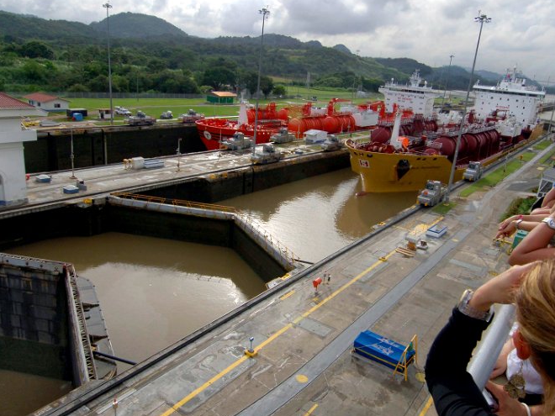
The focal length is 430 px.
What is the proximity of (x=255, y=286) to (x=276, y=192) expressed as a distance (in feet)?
44.2

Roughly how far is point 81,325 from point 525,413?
12243 millimetres

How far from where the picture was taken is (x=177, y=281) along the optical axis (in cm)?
1826

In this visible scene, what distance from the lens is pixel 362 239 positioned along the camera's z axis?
18.1m

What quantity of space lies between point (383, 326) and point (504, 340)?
35.3 feet

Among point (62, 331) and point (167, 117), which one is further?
point (167, 117)

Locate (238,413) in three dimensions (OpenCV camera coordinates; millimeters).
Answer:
(-812, 4281, 8978)

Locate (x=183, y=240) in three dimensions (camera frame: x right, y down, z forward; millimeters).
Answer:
(-4753, 1658, 21877)

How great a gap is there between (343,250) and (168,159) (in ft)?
59.9

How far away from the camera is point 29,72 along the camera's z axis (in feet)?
203

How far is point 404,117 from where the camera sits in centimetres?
4503

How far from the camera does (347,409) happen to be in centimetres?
918

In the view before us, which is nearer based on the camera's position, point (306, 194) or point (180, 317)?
point (180, 317)

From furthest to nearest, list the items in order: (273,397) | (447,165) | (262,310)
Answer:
(447,165) > (262,310) > (273,397)

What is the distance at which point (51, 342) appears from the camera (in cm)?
1435

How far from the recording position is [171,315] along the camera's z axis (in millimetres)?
15743

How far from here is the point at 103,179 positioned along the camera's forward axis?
82.4 feet

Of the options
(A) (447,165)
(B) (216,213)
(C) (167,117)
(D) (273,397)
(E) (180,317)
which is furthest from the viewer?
(C) (167,117)

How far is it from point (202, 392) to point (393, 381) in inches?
173

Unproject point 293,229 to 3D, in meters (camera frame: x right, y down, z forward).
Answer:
(0.87, 1.22, 24.05)

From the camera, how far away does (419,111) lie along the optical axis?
4937 centimetres

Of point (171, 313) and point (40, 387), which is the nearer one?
point (40, 387)

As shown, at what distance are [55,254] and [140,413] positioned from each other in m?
13.3
